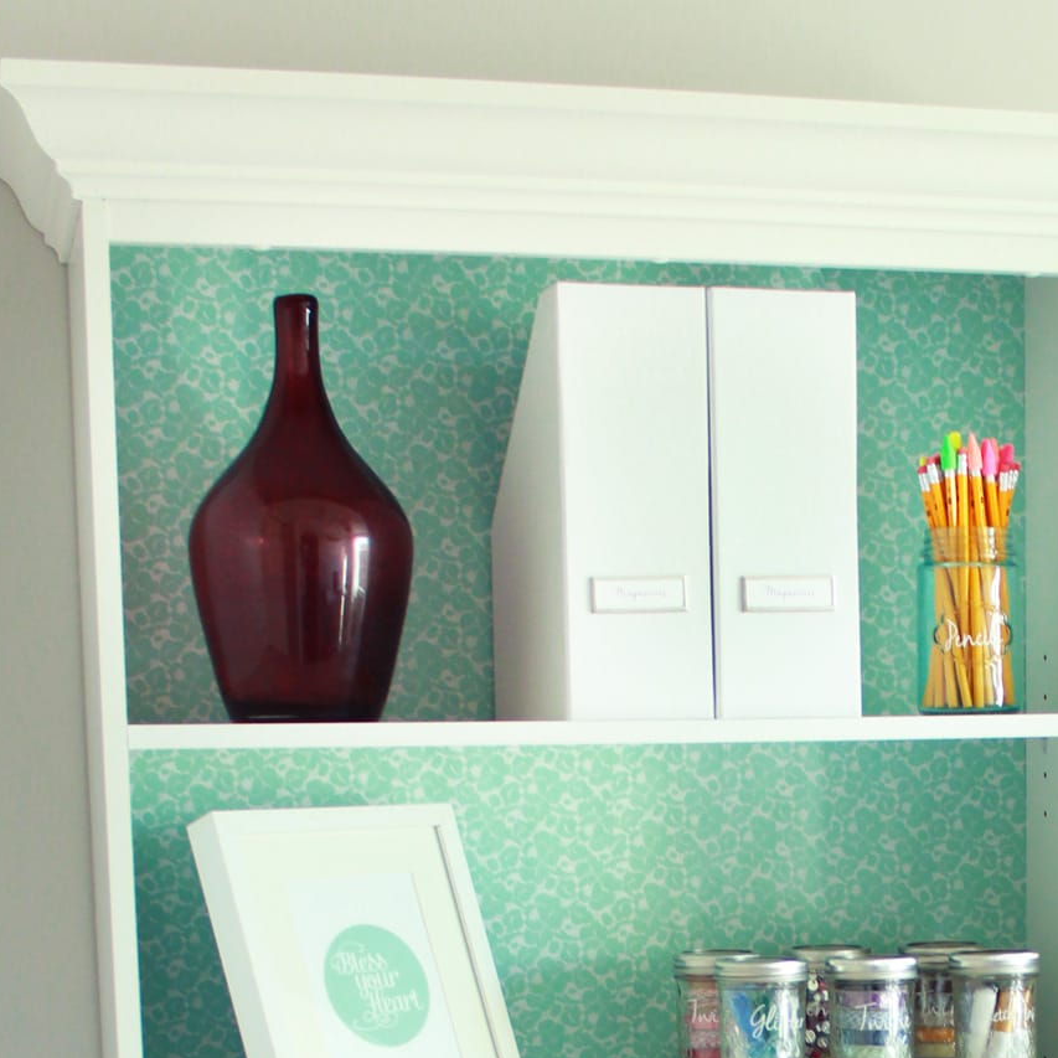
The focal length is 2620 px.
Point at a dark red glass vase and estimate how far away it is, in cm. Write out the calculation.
Pixel: (300, 557)
Endpoints: (294, 295), (309, 721)
Apparent span = √((309 − 294)² + (721 − 295)²) = 426 px
True span ≈ 29.6 cm
Distance = focal length × true span ÷ apparent span = 2620 × 29.6 ÷ 426 = 182.0 cm
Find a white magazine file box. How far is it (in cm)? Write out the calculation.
Pixel: (605, 512)
Endpoints: (597, 717), (620, 285)
Apparent span = √((620 − 597)² + (717 − 285)²) = 433 px
True span ≈ 30.3 cm
Distance = focal length × true span ÷ apparent span = 2620 × 30.3 ÷ 433 = 183.3 cm
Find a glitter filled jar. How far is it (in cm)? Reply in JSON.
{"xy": [762, 1022], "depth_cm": 189.6}
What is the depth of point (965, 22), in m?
2.155
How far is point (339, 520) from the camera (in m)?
1.812
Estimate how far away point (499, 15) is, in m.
2.068
